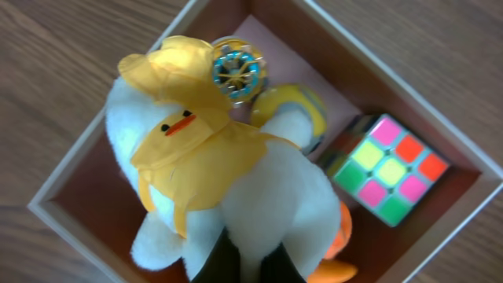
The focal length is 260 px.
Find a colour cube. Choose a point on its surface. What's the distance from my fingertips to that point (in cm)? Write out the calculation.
Where the fingertips would meet: pixel (249, 232), depth ≈ 9.5 cm
Colour cube: pixel (390, 170), depth ≈ 17.0 cm
Ahead = object depth - fingertip depth = 17.0 - 9.5 = 7.5 cm
Right of the fingertips ≈ 9.3 cm
Down from the fingertips ≈ -1.5 cm
Total distance = sqrt(ahead^2 + right^2 + down^2) = sqrt(7.5^2 + 9.3^2 + (-1.5)^2) = 12.0 cm
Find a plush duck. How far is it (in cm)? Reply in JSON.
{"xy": [203, 149], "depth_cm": 9.9}
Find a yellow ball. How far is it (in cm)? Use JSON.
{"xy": [279, 97], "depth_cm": 18.1}
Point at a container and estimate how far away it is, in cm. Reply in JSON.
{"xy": [48, 206], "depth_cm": 15.1}
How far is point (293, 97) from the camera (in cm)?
17.9
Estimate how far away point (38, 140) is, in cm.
23.9
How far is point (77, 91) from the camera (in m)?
0.234
